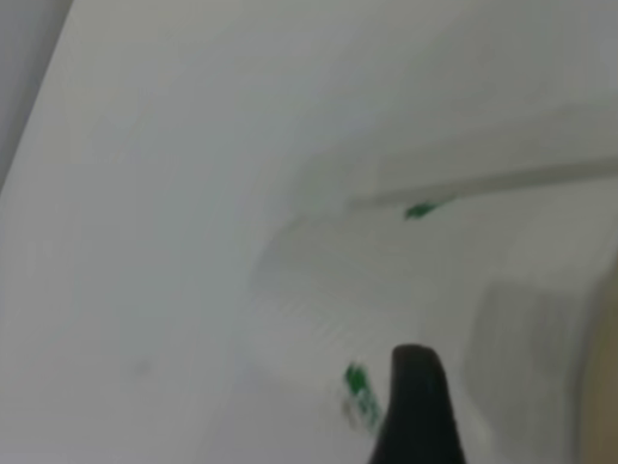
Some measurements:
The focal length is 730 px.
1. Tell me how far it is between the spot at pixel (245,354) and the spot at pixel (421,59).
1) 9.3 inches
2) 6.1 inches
2) 6.1 inches
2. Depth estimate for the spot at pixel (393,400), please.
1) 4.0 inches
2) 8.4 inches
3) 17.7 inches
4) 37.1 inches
1) 4.0 inches
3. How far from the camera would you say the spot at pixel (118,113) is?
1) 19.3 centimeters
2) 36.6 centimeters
2) 36.6 centimeters
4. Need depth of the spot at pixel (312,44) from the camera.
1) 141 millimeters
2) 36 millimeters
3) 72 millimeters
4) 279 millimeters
4) 279 millimeters
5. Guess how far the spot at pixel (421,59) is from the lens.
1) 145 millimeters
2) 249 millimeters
2) 249 millimeters
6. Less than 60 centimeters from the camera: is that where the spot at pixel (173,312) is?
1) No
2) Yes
2) Yes
